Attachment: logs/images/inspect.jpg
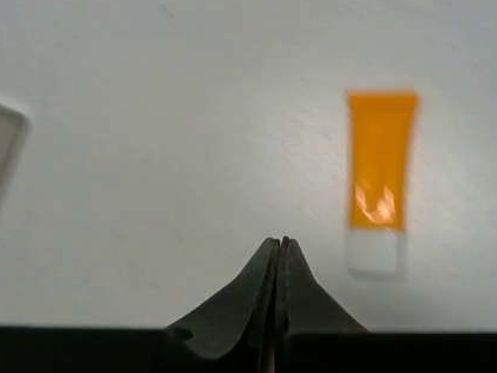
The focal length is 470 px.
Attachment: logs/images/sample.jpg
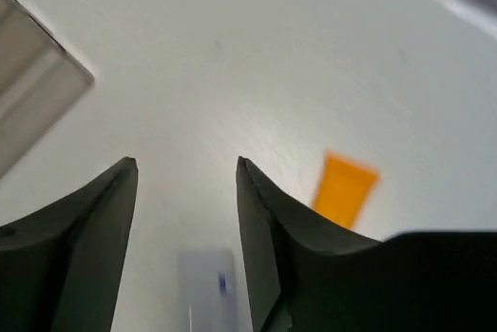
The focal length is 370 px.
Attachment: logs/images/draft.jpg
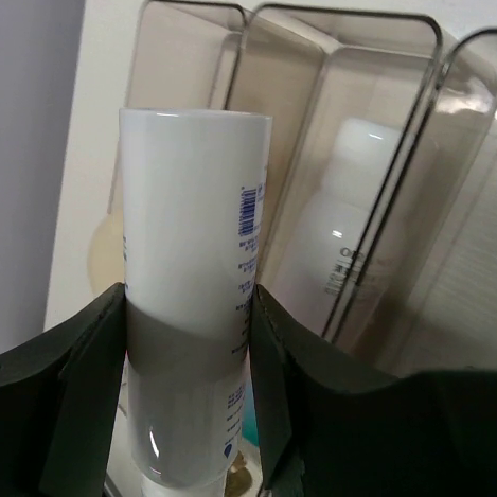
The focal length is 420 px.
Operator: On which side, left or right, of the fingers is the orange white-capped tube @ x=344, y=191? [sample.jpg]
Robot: Right
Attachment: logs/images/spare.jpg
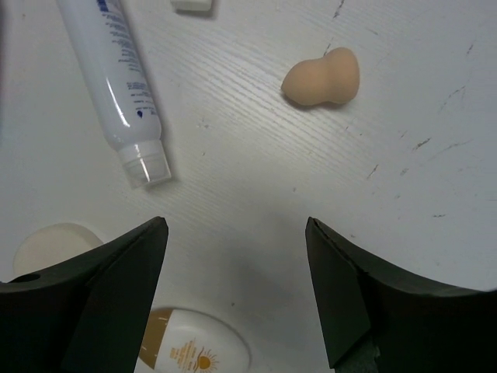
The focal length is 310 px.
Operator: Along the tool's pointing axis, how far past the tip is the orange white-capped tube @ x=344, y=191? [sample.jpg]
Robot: Approximately 7.0 centimetres
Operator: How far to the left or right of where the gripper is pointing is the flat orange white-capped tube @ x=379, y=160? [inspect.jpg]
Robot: Right: 5.6 centimetres
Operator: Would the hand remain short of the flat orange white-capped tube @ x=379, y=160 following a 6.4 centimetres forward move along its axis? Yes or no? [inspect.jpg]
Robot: Yes
